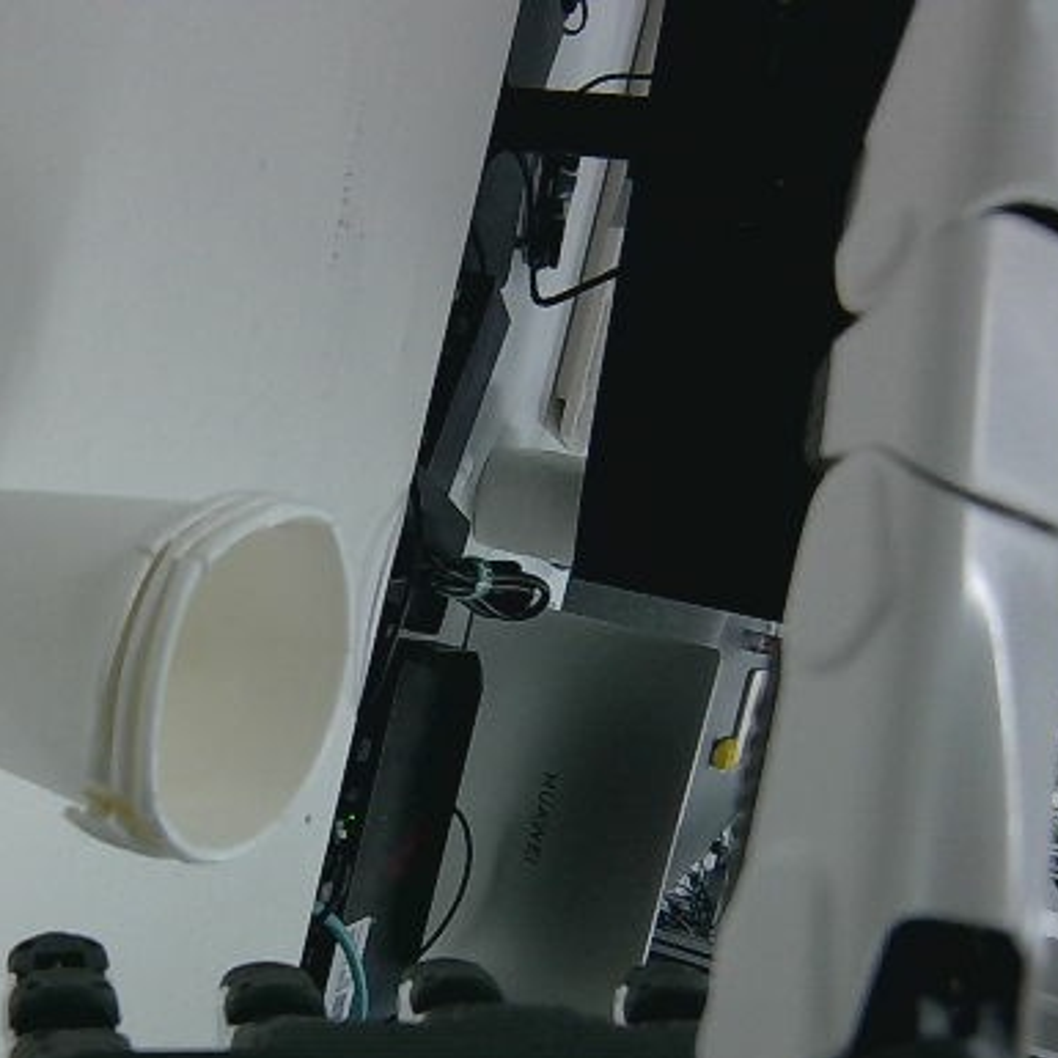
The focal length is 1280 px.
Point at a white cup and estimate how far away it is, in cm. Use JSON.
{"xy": [70, 663], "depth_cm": 24.0}
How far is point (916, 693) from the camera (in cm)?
8.1
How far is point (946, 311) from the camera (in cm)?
9.4
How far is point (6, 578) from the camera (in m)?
0.254
